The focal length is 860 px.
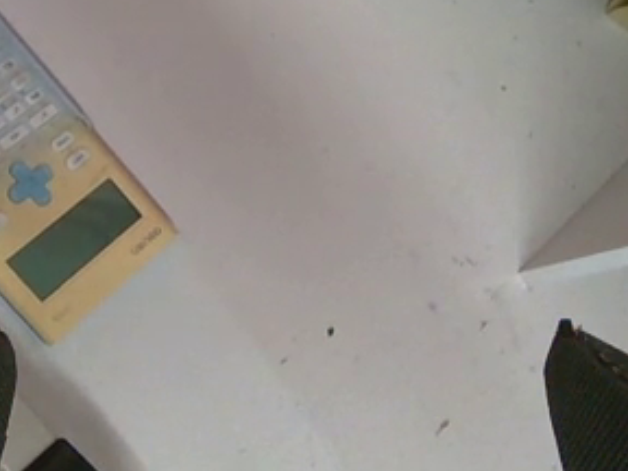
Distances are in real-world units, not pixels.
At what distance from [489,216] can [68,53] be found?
248 mm

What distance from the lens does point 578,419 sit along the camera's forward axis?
134mm

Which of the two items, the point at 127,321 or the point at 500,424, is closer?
the point at 127,321

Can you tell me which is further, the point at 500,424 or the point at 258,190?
the point at 500,424

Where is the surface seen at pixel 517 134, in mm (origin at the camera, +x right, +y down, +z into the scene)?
(122, -61, 519)

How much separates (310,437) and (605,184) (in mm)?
257

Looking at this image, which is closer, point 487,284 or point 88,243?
point 88,243

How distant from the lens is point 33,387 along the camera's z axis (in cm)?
36.2

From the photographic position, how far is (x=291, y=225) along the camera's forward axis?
1.430ft

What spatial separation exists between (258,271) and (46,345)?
4.25 inches

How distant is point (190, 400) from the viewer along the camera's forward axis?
0.393 m

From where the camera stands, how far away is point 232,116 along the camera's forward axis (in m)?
0.432

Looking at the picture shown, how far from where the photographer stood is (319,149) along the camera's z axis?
0.453 m

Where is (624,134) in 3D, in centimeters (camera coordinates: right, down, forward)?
(20.1, -6.6, 56.1)

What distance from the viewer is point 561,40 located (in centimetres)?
55.2

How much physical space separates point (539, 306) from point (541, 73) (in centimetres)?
14.8

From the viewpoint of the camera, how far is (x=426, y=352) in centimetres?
45.7

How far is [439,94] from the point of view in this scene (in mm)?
497

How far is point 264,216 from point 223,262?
3.3 centimetres

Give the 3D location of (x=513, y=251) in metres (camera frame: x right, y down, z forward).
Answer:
(0.115, 0.010, 0.499)

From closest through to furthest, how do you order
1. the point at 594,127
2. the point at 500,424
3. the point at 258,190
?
the point at 258,190 < the point at 500,424 < the point at 594,127

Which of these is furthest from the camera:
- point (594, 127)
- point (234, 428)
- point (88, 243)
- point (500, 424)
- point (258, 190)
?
point (594, 127)

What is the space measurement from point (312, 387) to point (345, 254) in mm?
71
